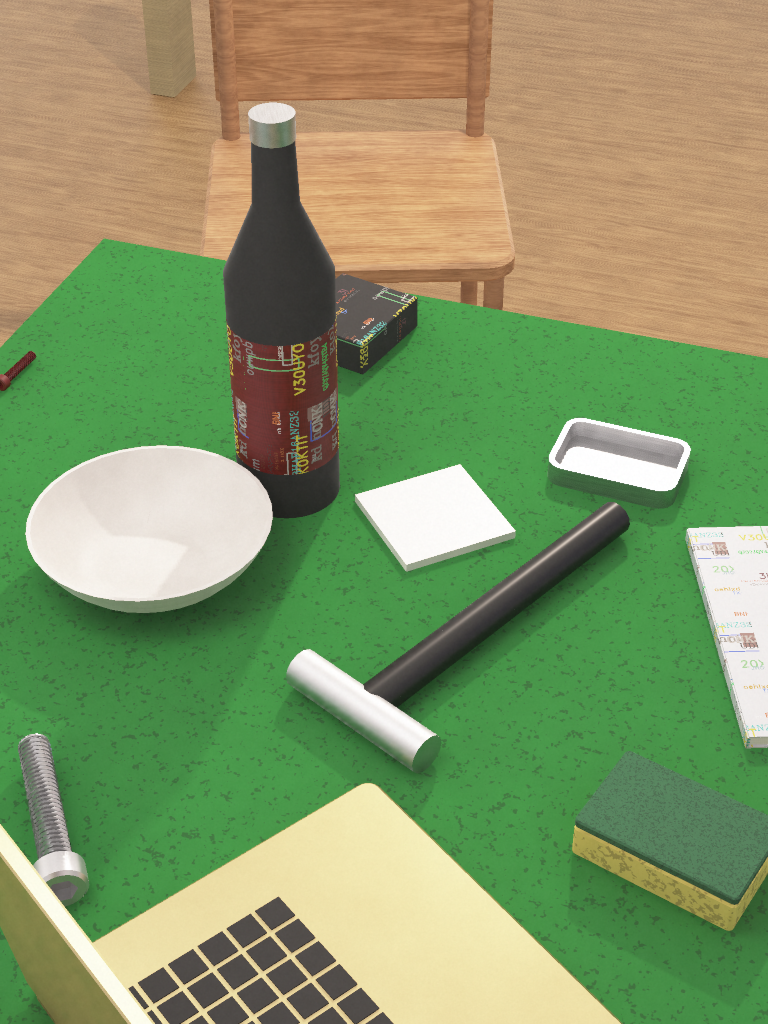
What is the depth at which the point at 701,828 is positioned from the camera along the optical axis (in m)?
0.939

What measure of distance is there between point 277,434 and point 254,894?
0.355m

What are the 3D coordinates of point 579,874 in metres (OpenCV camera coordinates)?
(0.113, 0.209, 0.951)

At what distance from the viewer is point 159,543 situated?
117.5 centimetres

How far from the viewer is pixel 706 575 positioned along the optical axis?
1139 millimetres

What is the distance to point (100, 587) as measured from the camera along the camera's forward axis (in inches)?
44.78

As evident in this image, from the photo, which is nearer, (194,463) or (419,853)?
(419,853)

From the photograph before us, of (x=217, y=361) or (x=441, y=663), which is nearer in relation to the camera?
(x=441, y=663)

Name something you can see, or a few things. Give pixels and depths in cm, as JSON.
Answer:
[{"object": "bolt", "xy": [50, 822], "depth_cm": 95.1}, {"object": "tile", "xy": [434, 517], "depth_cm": 119.4}]

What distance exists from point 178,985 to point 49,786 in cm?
15.7

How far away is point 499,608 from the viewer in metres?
1.095

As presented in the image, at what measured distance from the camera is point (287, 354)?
1114 mm

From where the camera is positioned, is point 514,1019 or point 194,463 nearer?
point 514,1019

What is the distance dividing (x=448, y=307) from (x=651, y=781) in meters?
0.580

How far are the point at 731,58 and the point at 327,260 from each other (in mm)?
3057

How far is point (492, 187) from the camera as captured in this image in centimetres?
243.5

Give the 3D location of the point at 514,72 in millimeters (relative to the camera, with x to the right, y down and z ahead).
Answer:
(304, -1024, 3836)

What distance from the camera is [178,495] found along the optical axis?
1197 millimetres
